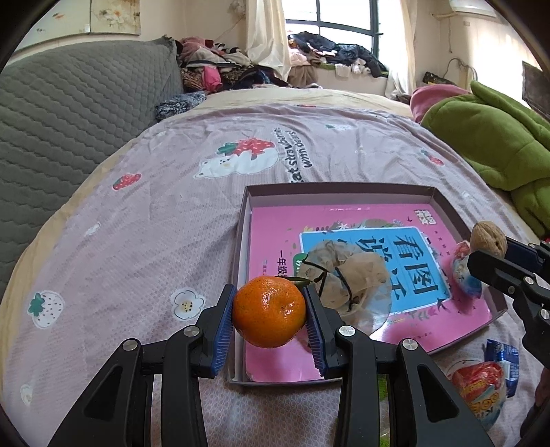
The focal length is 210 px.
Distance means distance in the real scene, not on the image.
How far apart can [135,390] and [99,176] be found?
0.587 m

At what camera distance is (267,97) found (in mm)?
935

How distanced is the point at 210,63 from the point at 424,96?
1509mm

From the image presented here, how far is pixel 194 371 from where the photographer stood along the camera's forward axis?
6.3 cm

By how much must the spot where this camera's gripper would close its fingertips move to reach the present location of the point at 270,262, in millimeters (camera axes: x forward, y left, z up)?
(91, 1, 7)

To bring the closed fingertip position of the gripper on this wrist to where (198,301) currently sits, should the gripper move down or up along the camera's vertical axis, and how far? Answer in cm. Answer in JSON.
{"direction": "down", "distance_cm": 2.7}

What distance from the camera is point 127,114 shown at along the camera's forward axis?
0.650 metres

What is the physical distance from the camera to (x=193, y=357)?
6.6 cm

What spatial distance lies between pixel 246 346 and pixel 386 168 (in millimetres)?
380

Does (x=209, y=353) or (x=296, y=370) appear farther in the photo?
(x=296, y=370)

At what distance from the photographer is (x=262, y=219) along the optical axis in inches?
10.40

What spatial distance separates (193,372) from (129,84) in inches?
44.29

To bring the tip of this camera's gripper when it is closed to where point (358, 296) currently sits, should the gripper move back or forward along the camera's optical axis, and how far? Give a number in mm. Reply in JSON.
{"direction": "forward", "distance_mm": 20}

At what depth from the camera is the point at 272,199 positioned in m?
0.278

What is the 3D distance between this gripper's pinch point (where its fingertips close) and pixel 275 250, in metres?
0.103

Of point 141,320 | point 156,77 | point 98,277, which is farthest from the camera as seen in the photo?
point 156,77

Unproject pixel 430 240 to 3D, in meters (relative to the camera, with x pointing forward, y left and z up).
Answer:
(0.227, -0.213, -0.006)

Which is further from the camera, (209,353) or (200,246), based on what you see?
(200,246)

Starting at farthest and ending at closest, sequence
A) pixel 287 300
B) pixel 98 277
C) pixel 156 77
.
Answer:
pixel 156 77 > pixel 98 277 > pixel 287 300

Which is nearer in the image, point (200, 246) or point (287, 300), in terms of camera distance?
point (287, 300)

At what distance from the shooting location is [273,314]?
91mm

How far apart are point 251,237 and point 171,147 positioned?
37.4 cm

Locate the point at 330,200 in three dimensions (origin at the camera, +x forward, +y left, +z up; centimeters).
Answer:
(27.8, -8.0, 4.7)

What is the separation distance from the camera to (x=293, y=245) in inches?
9.28

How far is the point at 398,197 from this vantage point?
274mm

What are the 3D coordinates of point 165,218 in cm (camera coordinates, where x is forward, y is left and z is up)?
(27.2, 14.9, 2.4)

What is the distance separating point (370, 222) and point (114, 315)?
1.052ft
